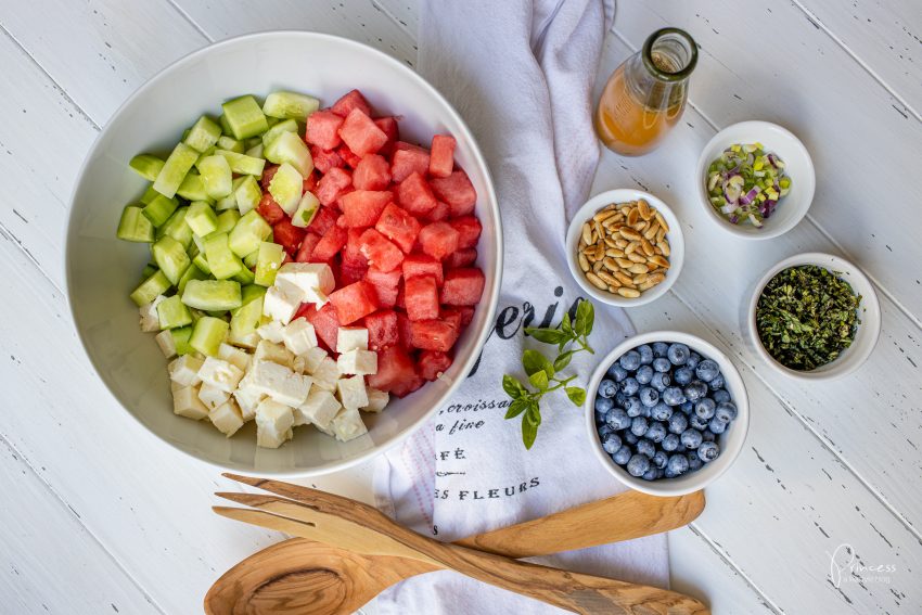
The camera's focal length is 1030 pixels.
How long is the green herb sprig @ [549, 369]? 10.3cm
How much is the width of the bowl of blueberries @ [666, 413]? 11.0cm
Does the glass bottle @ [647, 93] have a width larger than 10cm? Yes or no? no
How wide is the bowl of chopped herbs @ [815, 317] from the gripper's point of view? 8.9cm
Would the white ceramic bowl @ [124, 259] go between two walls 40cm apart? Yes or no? yes
